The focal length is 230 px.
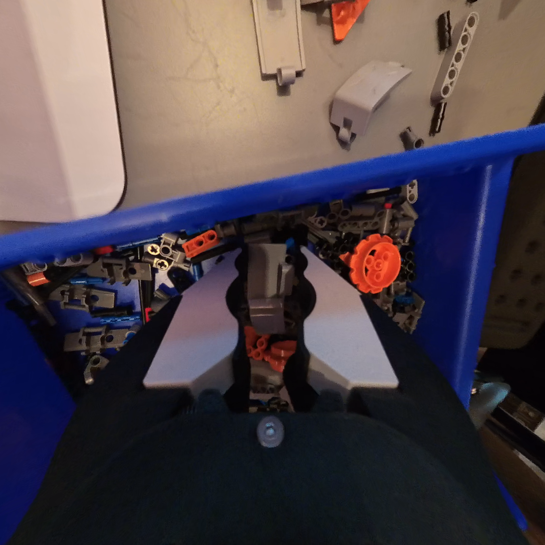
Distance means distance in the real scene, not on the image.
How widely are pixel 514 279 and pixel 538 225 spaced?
0.04 meters

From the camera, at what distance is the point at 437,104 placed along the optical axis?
14.4 centimetres

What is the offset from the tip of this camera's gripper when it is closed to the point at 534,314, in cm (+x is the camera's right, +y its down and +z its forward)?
(22.4, 5.1, 4.4)

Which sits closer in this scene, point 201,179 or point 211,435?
point 211,435

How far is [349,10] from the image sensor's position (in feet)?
0.38

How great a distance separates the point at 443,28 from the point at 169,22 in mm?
148

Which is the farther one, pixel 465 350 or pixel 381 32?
pixel 465 350

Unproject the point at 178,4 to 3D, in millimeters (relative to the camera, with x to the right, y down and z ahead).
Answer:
(-45, -129, 110)

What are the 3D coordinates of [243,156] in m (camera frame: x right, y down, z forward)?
(-0.017, -0.070, 0.138)

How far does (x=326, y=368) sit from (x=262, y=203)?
0.05 m

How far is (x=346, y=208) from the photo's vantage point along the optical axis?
140 millimetres

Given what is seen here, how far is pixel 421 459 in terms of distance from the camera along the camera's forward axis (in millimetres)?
45

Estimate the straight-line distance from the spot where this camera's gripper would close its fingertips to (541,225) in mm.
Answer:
195

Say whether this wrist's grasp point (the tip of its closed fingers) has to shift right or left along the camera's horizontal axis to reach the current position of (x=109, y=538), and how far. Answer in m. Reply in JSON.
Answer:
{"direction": "left", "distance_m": 0.026}

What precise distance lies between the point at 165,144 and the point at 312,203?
3.57 inches

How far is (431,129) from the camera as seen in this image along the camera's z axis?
5.87 inches

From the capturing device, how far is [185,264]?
146 mm

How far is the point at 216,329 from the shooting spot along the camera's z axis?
78 mm

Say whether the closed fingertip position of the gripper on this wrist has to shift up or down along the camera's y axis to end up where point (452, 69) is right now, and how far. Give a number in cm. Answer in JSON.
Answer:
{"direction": "up", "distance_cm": 10.3}

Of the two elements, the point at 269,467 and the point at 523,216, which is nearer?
the point at 269,467

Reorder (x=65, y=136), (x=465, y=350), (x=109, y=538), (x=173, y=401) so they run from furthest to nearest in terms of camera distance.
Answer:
(x=465, y=350) > (x=65, y=136) > (x=173, y=401) > (x=109, y=538)

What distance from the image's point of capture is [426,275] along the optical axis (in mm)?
162

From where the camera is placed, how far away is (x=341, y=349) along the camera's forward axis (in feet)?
0.23

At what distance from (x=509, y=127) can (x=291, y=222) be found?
0.17 meters

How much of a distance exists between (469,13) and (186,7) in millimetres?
152

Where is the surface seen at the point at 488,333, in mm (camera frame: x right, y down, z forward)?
(185, 52, 195)

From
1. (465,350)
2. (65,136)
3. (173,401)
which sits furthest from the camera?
(465,350)
